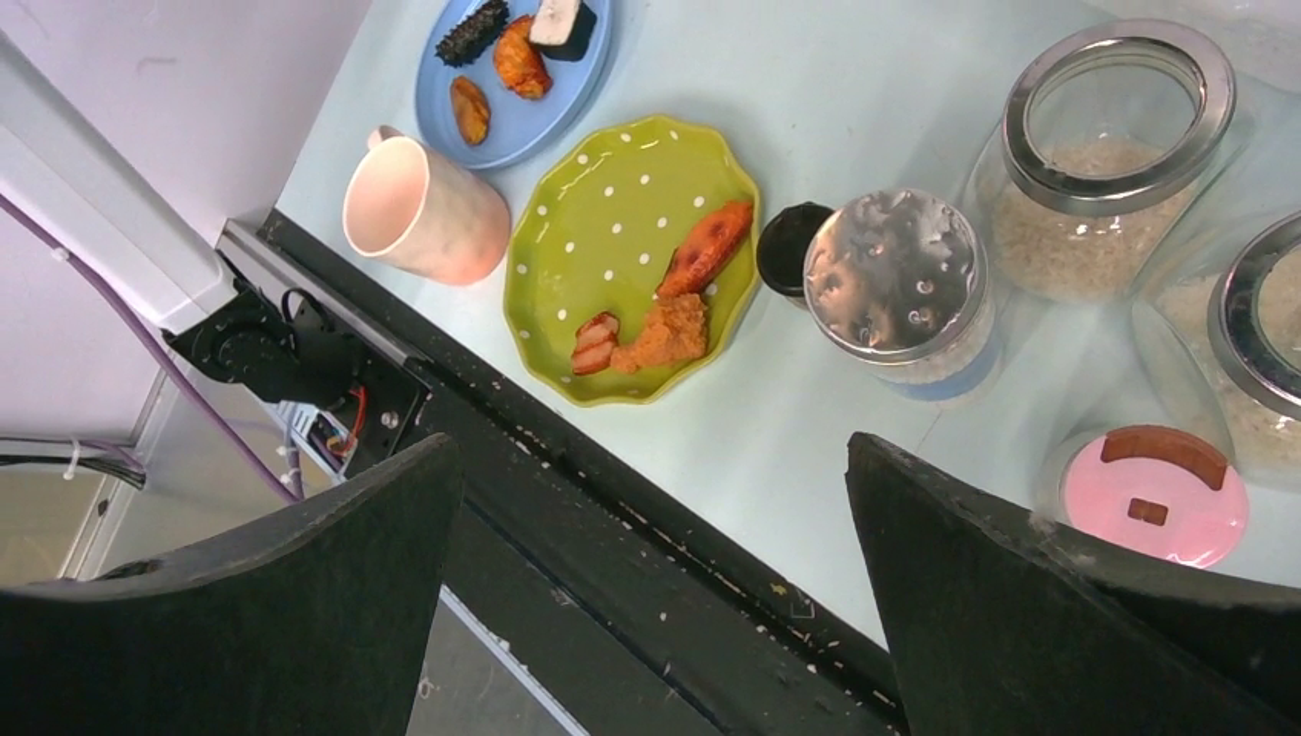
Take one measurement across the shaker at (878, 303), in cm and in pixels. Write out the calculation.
Actual size ≈ 5.6 cm
Opposite edges: (810, 314), (989, 286)
Size in pixels = √((989 - 810)² + (314 - 286)²) = 181 px
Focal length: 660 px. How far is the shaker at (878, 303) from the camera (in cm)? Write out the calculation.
Depth = focal length × actual size / size in pixels = 660 × 5.6 / 181 = 20.4 cm
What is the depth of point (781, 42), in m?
0.422
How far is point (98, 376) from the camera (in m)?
0.704
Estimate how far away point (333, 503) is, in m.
0.098
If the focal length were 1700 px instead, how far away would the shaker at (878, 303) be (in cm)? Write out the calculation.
Depth = focal length × actual size / size in pixels = 1700 × 5.6 / 181 = 52.6 cm
